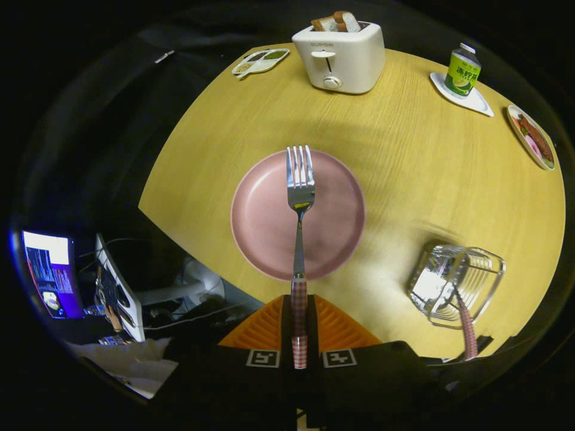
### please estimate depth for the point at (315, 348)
6.8 cm

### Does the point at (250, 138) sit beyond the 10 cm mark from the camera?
yes

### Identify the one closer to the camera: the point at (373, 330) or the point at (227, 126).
the point at (373, 330)

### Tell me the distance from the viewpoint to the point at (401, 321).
20.5 cm

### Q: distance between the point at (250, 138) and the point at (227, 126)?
9.0 cm

